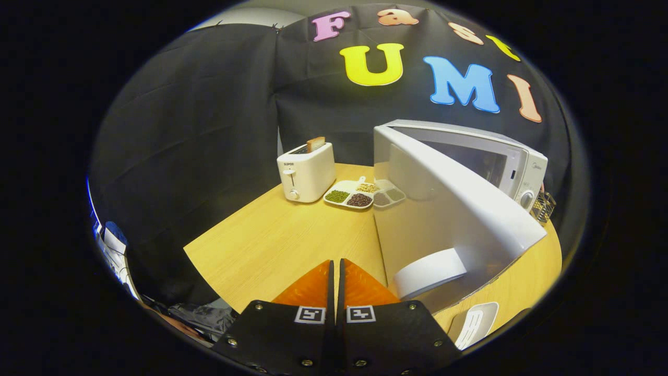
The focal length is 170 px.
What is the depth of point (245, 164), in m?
0.808
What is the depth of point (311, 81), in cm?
71.4
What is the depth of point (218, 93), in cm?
52.2
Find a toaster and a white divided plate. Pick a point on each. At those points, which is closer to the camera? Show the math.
Toaster: pixel (307, 171), depth ≈ 48.1 cm
White divided plate: pixel (346, 186), depth ≈ 61.0 cm
Comparison: 48.1 < 61.0
Answer: toaster
